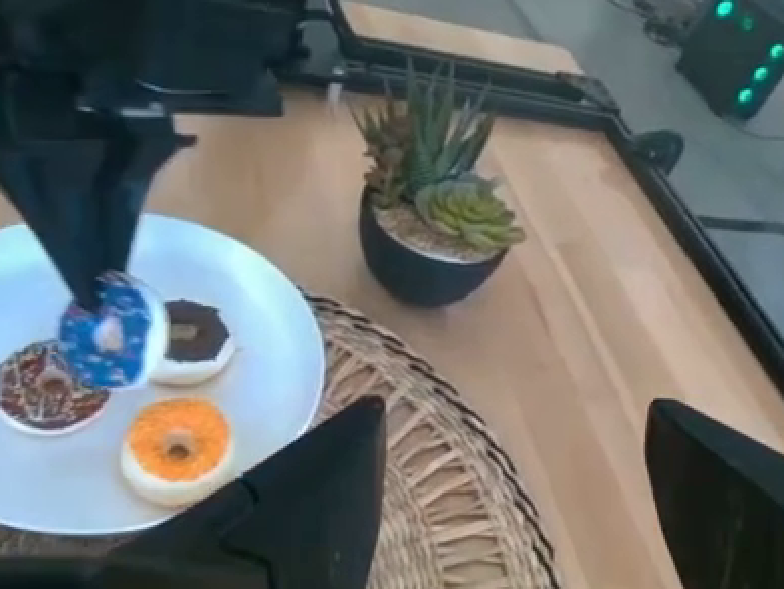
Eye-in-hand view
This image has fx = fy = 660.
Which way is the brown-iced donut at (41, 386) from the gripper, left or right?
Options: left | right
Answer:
left
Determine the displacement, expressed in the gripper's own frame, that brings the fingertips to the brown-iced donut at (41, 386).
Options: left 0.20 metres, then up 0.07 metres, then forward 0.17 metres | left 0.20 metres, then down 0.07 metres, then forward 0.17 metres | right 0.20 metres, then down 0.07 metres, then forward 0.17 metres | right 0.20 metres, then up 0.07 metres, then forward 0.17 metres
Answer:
left 0.20 metres, then down 0.07 metres, then forward 0.17 metres
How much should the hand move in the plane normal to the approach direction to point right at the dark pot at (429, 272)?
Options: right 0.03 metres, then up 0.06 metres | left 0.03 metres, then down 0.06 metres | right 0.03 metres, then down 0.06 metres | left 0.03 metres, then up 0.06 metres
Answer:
left 0.03 metres, then down 0.06 metres
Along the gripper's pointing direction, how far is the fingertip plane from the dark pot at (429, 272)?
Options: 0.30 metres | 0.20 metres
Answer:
0.30 metres
